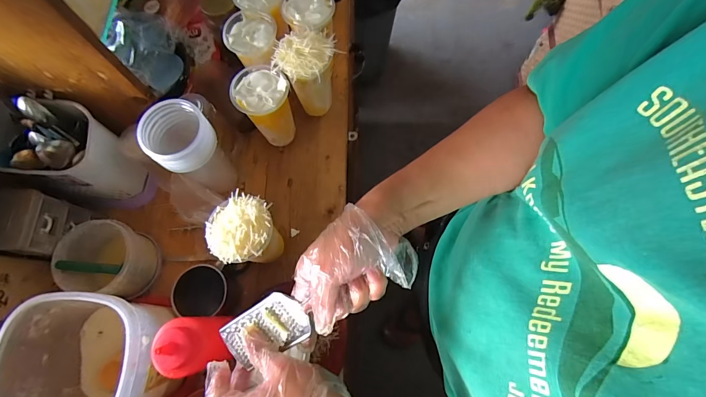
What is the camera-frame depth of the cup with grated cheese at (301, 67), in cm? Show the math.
Edge pixels: (308, 29), (308, 114)
Physical size parallel to the image plane ≈ 15.0 cm
Size in the image = 114 - 29 = 85 px
Focal length ≈ 350 px
Depth = focal length × physical size / size in the image = 350 × 15.0 / 85 = 61.8 cm
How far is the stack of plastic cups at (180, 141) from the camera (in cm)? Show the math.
Edge pixels: (143, 113), (236, 186)
Physical size parallel to the image plane ≈ 18.9 cm
Size in the image = √((236 - 143)² + (186 - 113)²) = 118 px
Depth = focal length × physical size / size in the image = 350 × 18.9 / 118 = 56.1 cm
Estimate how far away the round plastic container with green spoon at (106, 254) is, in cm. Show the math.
Edge pixels: (51, 259), (161, 259)
Physical size parallel to the image plane ≈ 18.2 cm
Size in the image = 161 - 51 = 110 px
Depth = focal length × physical size / size in the image = 350 × 18.2 / 110 = 57.9 cm
